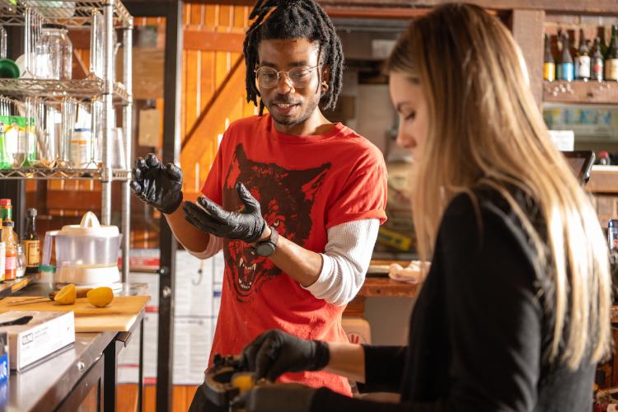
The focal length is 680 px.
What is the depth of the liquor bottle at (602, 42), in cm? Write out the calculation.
Opposite edges: (601, 26), (604, 59)
Physical span ≈ 19.8 cm
Span in pixels = √((604 - 601)² + (59 - 26)²) = 33 px
Depth = focal length × physical span / span in pixels = 680 × 19.8 / 33 = 408.0 cm
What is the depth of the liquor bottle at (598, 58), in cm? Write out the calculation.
Opposite edges: (597, 35), (596, 81)
Physical span ≈ 26.5 cm
Span in pixels = √((597 - 596)² + (81 - 35)²) = 46 px
Depth = focal length × physical span / span in pixels = 680 × 26.5 / 46 = 391.7 cm
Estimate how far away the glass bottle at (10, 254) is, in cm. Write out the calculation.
Opposite edges: (8, 221), (11, 280)
Physical span ≈ 21.2 cm
Span in pixels = √((11 - 8)² + (280 - 221)²) = 59 px
Depth = focal length × physical span / span in pixels = 680 × 21.2 / 59 = 244.3 cm
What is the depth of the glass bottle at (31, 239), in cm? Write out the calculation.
Opposite edges: (31, 207), (31, 272)
Physical span ≈ 25.5 cm
Span in pixels = 272 - 207 = 65 px
Depth = focal length × physical span / span in pixels = 680 × 25.5 / 65 = 266.8 cm
